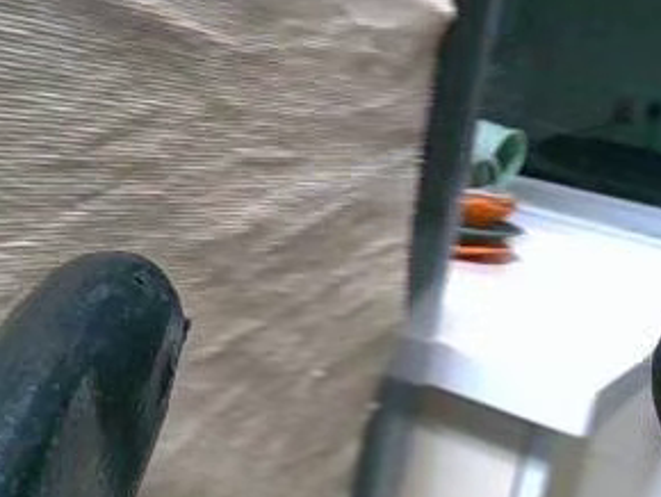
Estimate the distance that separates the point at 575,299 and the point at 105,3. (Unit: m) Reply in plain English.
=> That's roughly 0.706 metres.
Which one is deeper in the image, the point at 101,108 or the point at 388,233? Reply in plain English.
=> The point at 388,233 is further.
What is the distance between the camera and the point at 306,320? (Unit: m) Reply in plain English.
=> Looks like 0.384 metres.
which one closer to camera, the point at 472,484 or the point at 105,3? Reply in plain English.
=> The point at 105,3 is nearer.
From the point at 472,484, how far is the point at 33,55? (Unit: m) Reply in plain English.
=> Straight line: 0.521 metres.
